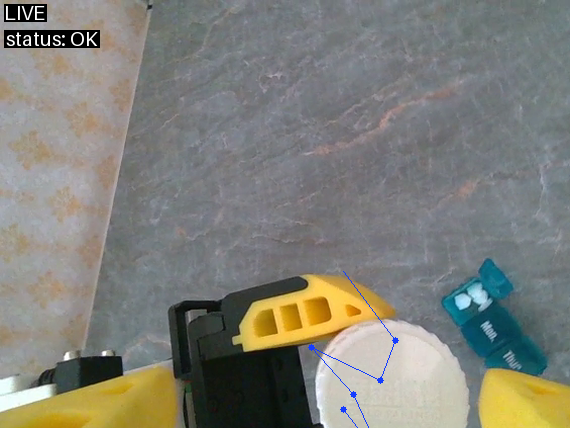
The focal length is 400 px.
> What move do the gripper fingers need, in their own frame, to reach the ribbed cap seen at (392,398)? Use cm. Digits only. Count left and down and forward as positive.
(-1.7, +1.0, +0.6)
